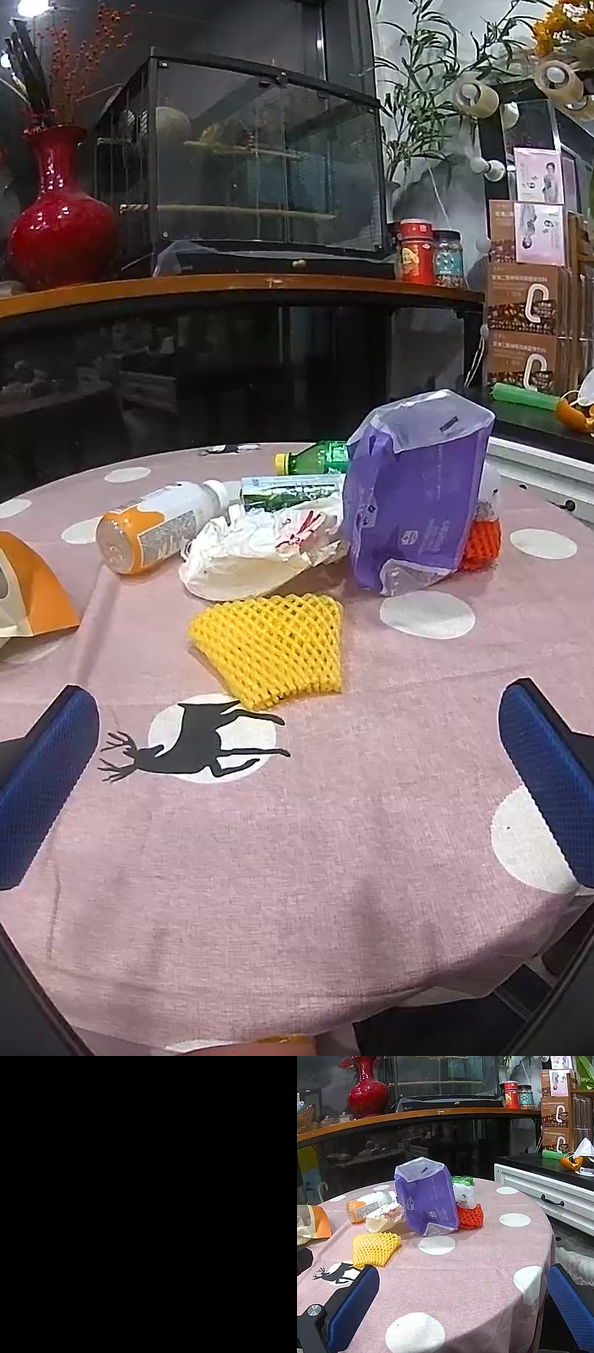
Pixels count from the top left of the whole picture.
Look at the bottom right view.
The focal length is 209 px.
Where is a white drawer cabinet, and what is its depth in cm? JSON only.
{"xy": [581, 1210], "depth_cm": 63.4}
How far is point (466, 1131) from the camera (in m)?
1.768
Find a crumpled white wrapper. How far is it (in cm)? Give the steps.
Location: (383, 1217)
Opposite edges: (378, 1208), (390, 1228)
Size in the image = √((390 - 378)² + (1228 - 1208)²) = 23 px
Actual size ≈ 4.6 cm
Depth = focal length × actual size / size in the image = 209 × 4.6 / 23 = 41.8 cm
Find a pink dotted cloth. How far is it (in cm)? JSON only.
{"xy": [479, 1261], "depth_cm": 33.4}
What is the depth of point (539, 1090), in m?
1.034
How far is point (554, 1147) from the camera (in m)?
0.971
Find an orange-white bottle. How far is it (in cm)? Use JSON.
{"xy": [368, 1203], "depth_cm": 49.4}
